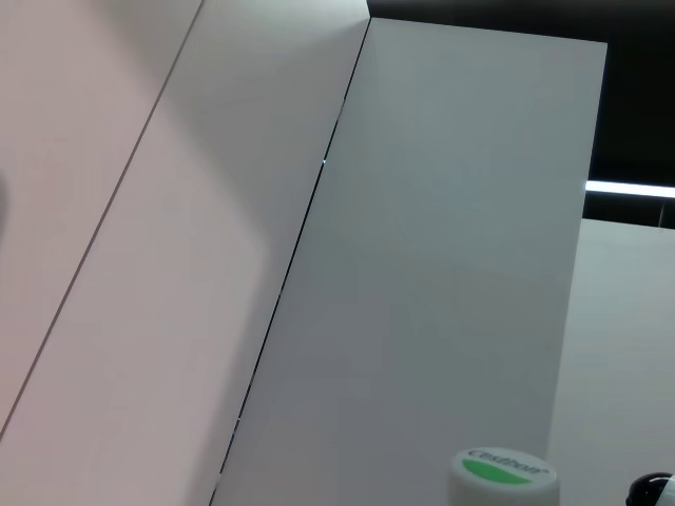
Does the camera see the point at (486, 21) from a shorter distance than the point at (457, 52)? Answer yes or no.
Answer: No.
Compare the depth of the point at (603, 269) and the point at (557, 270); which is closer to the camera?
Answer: point at (557, 270)
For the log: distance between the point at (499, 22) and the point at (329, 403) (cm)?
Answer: 234.2
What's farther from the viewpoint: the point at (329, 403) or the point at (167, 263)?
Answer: point at (329, 403)
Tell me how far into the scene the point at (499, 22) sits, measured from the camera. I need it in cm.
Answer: 275.0
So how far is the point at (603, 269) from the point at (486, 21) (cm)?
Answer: 115.1
